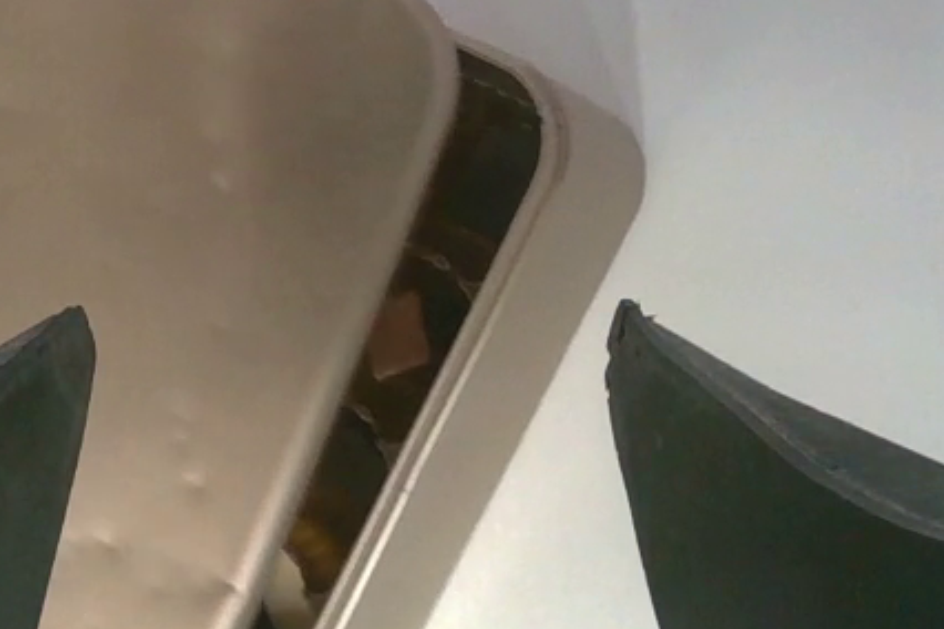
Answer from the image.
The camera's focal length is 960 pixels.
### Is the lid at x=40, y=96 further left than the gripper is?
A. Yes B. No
A.

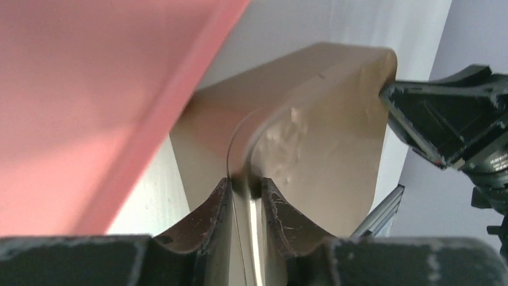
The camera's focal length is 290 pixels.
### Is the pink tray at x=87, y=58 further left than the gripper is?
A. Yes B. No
A.

